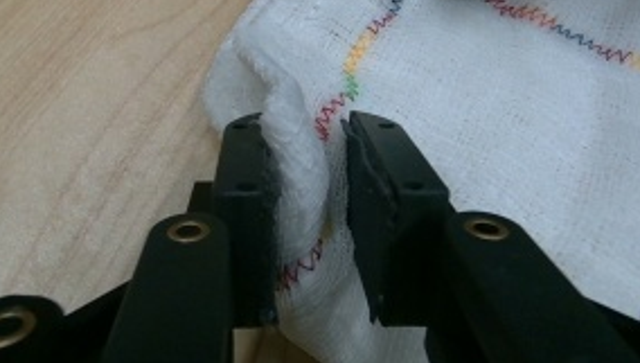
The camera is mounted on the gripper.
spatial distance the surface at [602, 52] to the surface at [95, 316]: 12.6 cm
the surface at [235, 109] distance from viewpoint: 10.3 cm
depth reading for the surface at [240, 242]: 7.2 cm
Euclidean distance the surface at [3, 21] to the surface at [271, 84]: 7.5 cm
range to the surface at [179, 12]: 12.5 cm
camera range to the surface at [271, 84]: 9.7 cm
